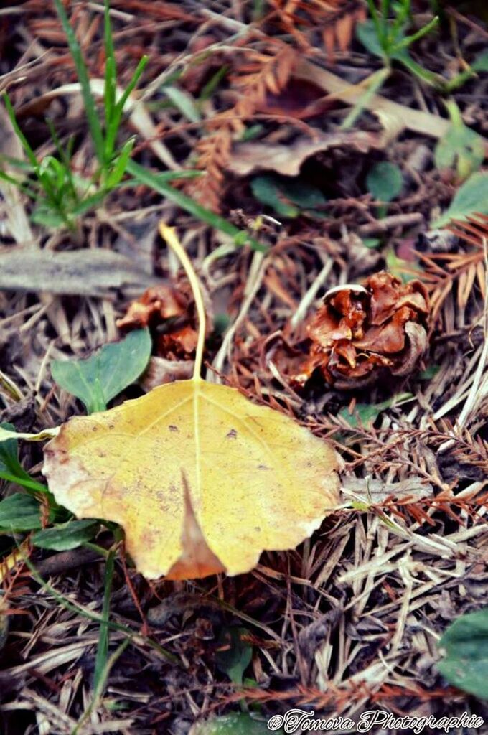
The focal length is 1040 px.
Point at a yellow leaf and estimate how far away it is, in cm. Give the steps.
Location: (193, 472)
Edge pixels: (47, 449), (337, 496)
Span in pixels = √((337 - 47)² + (496 - 449)²) = 294 px
Actual span ≈ 5.6 cm
Distance from the camera = focal length × actual span / span in pixels = 1040 × 5.6 / 294 = 19.8 cm
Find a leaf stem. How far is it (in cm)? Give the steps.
Location: (194, 288)
Edge pixels: (163, 222), (201, 379)
Span in pixels = √((201 - 163)² + (379 - 222)²) = 162 px
Actual span ≈ 3.6 cm
Distance from the camera = focal length × actual span / span in pixels = 1040 × 3.6 / 162 = 23.1 cm
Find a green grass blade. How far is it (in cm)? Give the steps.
Location: (103, 624)
Edge pixels: (96, 690), (113, 550)
Span in pixels = √((113 - 96)² + (690 - 550)²) = 141 px
Actual span ≈ 2.6 cm
Distance from the camera = focal length × actual span / span in pixels = 1040 × 2.6 / 141 = 19.2 cm
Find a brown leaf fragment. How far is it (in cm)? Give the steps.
Location: (295, 151)
Edge pixels: (227, 164), (379, 136)
Span in pixels = √((379 - 227)² + (164 - 136)²) = 155 px
Actual span ≈ 3.6 cm
Distance from the camera = focal length × actual span / span in pixels = 1040 × 3.6 / 155 = 24.2 cm
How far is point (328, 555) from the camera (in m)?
0.200
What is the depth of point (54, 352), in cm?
23.0
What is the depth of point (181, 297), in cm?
22.9
